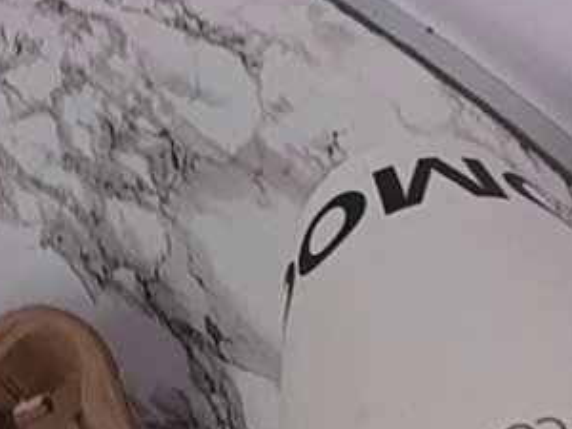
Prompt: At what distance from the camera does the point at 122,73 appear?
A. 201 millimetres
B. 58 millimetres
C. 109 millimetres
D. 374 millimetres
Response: D

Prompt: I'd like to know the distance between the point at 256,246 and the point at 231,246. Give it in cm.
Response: 1.2 centimetres.

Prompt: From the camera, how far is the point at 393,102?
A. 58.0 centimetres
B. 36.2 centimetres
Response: B

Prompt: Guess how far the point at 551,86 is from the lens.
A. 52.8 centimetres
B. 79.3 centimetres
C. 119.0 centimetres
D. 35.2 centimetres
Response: D

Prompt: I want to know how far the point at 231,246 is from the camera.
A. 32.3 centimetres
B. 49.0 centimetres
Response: A

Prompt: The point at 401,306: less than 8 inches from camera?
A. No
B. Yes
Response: B

